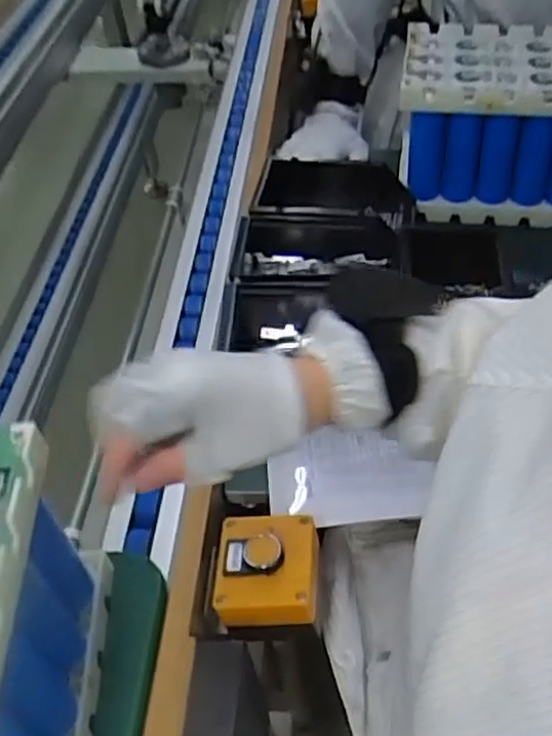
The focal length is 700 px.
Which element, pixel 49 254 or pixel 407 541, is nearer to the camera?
pixel 407 541

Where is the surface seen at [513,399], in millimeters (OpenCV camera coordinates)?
(109, 15, 313)

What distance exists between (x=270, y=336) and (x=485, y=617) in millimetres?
465

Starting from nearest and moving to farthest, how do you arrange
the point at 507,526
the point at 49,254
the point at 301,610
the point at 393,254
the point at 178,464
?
the point at 507,526, the point at 178,464, the point at 301,610, the point at 393,254, the point at 49,254

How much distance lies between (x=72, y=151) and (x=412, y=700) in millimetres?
1329

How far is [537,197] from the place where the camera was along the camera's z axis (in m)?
0.828

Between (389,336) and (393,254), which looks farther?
(393,254)

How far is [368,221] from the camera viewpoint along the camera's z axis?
77.0 centimetres

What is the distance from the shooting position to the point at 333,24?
3.047 ft

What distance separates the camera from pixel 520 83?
0.787m

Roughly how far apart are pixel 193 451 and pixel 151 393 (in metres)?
0.038

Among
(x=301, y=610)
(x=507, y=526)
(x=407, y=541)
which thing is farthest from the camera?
(x=407, y=541)

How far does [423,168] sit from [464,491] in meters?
0.592

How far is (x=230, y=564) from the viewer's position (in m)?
0.516

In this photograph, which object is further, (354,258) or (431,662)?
(354,258)

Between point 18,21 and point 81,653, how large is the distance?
114.2 centimetres

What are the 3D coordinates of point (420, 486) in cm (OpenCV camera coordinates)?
(12.4, 10.2, 58.4)

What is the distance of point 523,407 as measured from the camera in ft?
1.009

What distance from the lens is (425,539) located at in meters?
0.344

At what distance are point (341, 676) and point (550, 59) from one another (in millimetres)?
706

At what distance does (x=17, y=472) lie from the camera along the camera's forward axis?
1.340 ft

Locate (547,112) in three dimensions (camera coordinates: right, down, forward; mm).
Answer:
(289, -268, 754)

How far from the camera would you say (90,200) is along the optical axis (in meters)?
1.541
